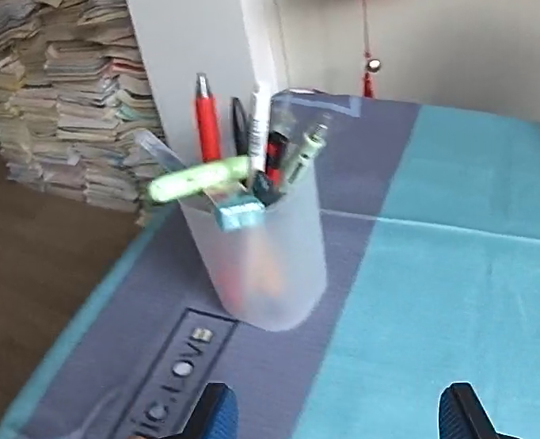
The point at (71, 1) or the teal eraser at (237, 211): which one is nearer the camera?
Answer: Should be the teal eraser at (237, 211).
What's the camera's distance to the point at (377, 253)?
Answer: I'd say 33.0 cm.
depth from camera for the point at (145, 272)
Answer: I'd estimate 35.7 cm.
Of the point at (496, 292) and the point at (309, 138), which has the smaller depth?
Answer: The point at (309, 138) is the nearer one.
